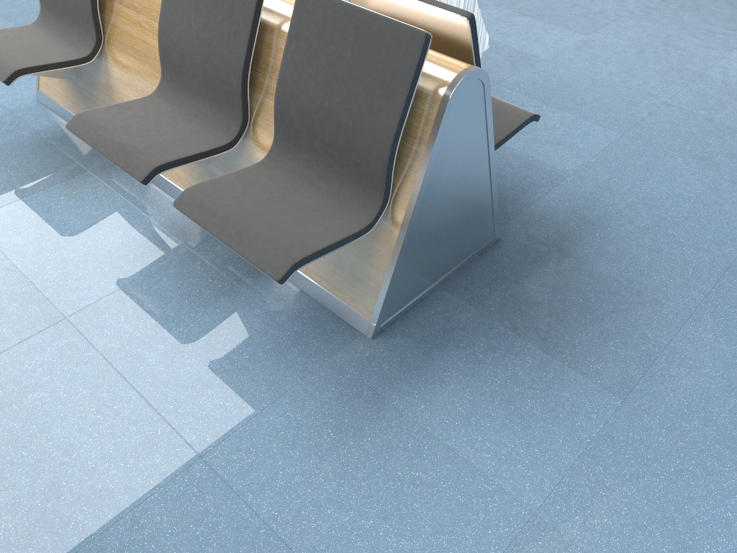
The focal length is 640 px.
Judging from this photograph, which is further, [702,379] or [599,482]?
[702,379]

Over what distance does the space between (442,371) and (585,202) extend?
1134 mm

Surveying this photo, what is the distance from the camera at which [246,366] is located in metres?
1.96

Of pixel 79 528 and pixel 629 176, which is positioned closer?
pixel 79 528

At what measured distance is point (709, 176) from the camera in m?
2.83

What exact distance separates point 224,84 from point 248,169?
34 cm

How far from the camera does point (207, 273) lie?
226 cm

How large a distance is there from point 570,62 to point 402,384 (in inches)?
102

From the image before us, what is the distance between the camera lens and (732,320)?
217 cm

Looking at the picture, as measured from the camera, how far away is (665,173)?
9.32 feet

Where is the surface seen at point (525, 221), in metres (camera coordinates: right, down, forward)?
(0.63, -0.22, 2.55)

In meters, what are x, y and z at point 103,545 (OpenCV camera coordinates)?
(-0.64, 0.65, 1.54)

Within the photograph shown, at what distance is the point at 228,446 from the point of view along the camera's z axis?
5.74 feet

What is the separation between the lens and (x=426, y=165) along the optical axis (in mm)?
1791

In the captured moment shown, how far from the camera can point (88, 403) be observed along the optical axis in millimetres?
1837

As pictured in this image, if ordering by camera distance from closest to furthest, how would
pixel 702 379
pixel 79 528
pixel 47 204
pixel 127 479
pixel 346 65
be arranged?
pixel 79 528 < pixel 127 479 < pixel 346 65 < pixel 702 379 < pixel 47 204

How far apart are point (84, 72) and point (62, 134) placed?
308 millimetres

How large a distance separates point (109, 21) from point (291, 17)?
3.75 feet

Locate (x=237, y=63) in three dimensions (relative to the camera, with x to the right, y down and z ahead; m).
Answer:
(-0.43, -0.70, 2.09)

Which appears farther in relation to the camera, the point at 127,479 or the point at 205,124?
the point at 205,124

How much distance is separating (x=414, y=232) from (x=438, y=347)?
38 cm

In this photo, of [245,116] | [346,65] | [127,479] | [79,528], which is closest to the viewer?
[79,528]

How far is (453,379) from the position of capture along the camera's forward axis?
6.37ft
